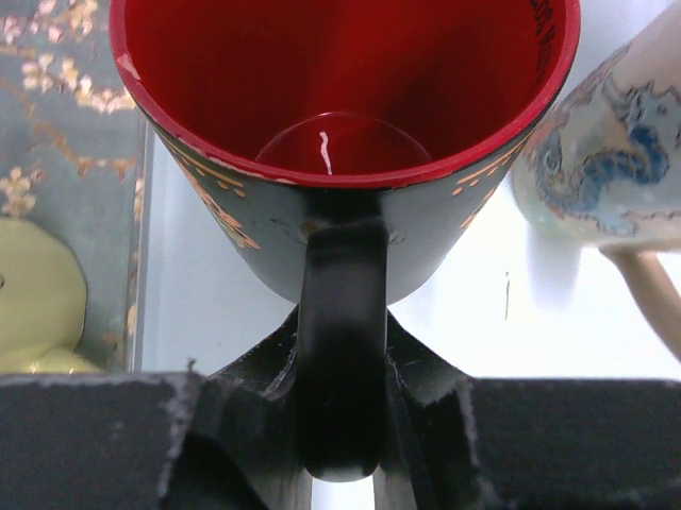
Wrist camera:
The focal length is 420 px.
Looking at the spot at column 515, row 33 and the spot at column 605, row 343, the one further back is the spot at column 605, row 343.
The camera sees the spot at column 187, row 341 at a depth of 8.0in.
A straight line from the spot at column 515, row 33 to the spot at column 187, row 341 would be 7.3in long.
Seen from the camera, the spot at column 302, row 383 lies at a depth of 3.1in.
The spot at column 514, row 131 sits 3.0in from the camera.
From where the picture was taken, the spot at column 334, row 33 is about 5.7in away.
